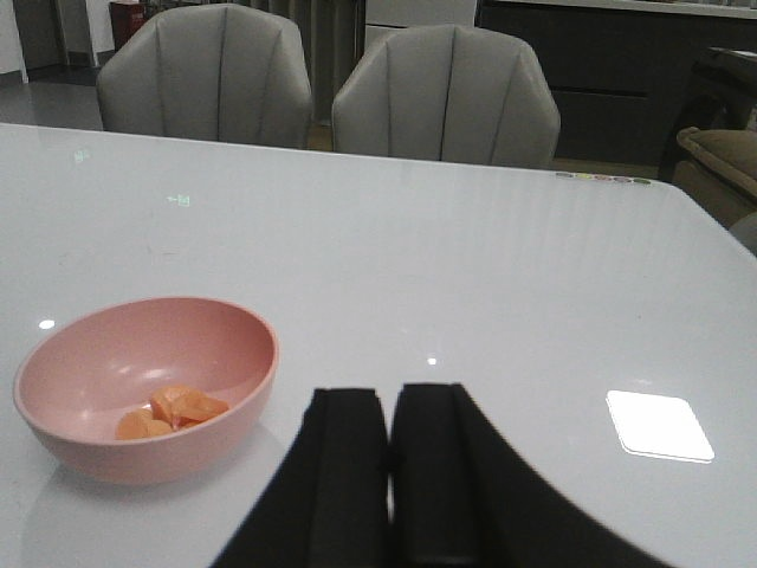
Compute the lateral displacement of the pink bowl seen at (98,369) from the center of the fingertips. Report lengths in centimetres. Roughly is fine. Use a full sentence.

Centering the tool tip on the pink bowl calls for a sideways translation of 17 cm to the left.

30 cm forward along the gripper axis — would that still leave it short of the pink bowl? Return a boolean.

False

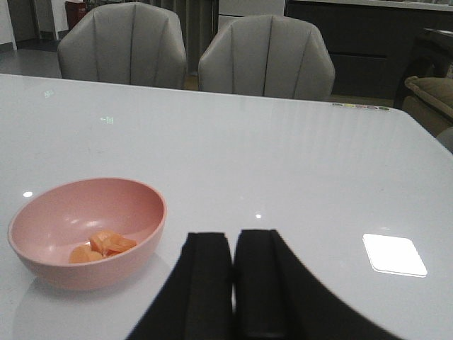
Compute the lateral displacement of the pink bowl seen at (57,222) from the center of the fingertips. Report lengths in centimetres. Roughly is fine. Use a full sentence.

Centering the tool tip on the pink bowl calls for a sideways translation of 17 cm to the left.

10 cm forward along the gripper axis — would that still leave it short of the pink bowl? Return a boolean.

True

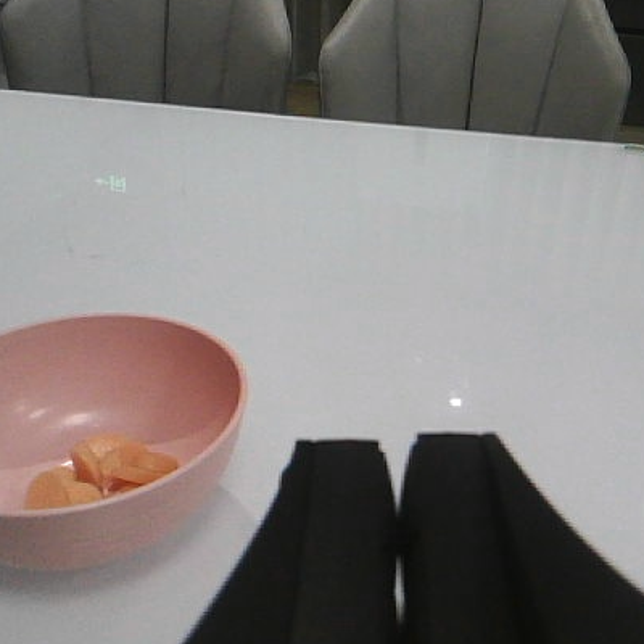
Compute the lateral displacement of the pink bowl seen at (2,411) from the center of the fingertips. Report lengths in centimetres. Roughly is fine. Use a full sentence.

Centering the tool tip on the pink bowl calls for a sideways translation of 17 cm to the left.

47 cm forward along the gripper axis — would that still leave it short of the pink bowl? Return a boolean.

False

